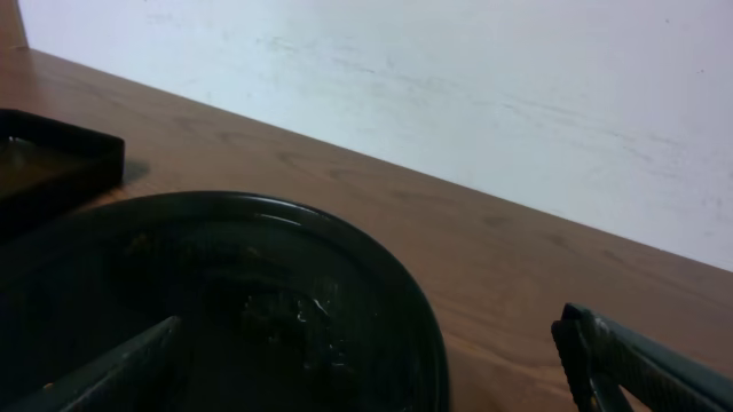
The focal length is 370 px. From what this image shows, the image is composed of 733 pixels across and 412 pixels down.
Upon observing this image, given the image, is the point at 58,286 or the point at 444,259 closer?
the point at 58,286

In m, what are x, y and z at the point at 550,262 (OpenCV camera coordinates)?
(0.234, 0.073, 0.463)

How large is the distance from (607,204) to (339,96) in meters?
0.451

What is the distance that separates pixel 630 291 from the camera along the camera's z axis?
0.445m

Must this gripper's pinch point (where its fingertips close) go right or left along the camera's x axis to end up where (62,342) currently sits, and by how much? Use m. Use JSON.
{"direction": "left", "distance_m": 0.205}

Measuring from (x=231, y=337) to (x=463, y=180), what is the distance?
1.466ft

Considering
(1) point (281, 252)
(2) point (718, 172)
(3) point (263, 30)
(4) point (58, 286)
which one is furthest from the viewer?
(3) point (263, 30)

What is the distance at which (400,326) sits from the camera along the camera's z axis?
0.315m

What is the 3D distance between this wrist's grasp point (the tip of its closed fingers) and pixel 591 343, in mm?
52

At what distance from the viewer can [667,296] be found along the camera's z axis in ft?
1.471

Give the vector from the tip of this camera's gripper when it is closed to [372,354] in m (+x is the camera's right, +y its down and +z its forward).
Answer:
(0.008, 0.083, 0.197)

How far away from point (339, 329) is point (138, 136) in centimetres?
44.3

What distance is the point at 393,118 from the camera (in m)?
0.606

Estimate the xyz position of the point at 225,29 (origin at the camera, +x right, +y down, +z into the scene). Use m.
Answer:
(-0.237, -0.301, 0.632)

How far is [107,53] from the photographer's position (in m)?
0.736

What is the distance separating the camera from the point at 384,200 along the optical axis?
0.518 meters

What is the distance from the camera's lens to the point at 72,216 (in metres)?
0.336

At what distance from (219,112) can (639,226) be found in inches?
28.67

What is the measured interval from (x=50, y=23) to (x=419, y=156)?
797 millimetres

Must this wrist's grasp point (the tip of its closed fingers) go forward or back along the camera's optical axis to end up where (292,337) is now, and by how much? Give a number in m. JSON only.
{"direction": "forward", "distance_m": 0.198}

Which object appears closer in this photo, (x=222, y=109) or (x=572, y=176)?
(x=572, y=176)

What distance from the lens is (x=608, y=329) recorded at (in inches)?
3.01

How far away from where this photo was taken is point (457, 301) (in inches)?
14.51

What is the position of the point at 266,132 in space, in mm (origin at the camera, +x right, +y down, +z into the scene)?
(-170, -127, 650)

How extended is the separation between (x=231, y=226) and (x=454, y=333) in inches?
9.63

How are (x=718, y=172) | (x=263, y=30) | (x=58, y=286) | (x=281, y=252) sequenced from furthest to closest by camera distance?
(x=263, y=30)
(x=718, y=172)
(x=281, y=252)
(x=58, y=286)

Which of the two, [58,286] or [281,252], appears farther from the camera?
[281,252]
